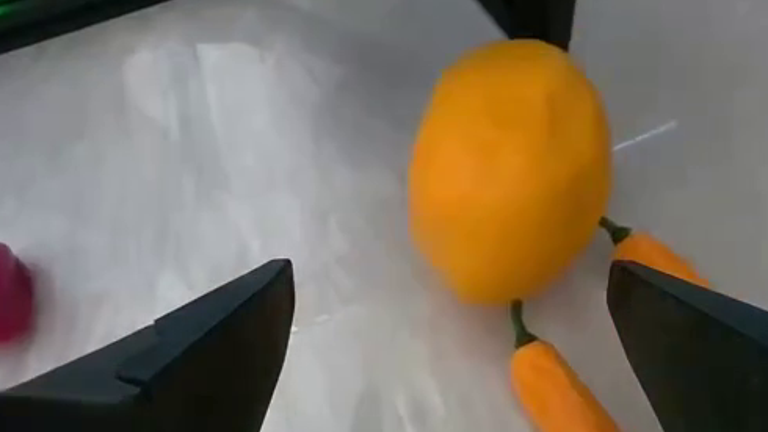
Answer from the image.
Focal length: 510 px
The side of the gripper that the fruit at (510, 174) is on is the right.
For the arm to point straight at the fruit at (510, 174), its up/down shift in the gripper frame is 21 mm up.
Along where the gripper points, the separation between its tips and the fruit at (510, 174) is 16 mm.
